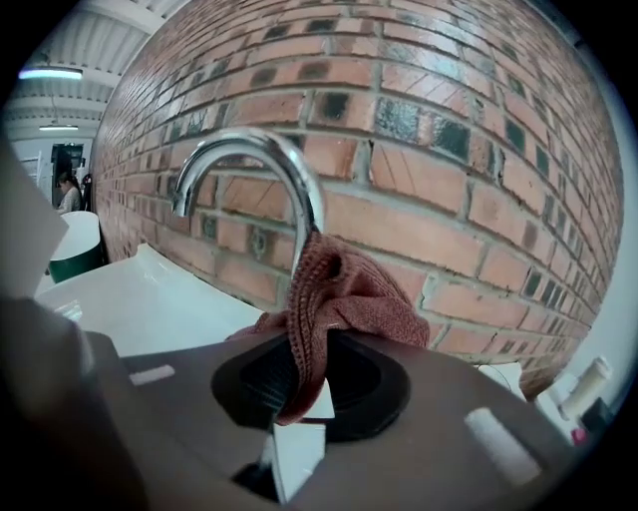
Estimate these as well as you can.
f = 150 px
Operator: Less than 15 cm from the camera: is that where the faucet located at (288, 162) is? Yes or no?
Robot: yes
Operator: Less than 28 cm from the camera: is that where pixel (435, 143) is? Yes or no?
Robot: yes
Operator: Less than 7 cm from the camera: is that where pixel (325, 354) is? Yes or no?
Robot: no
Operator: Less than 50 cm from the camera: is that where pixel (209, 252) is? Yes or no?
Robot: yes
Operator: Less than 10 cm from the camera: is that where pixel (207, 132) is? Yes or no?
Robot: no
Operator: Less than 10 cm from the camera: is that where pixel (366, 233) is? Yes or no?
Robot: no
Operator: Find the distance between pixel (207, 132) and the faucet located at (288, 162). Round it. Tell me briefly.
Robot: 23 cm
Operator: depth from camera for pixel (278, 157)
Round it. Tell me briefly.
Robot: I'd estimate 8 cm.
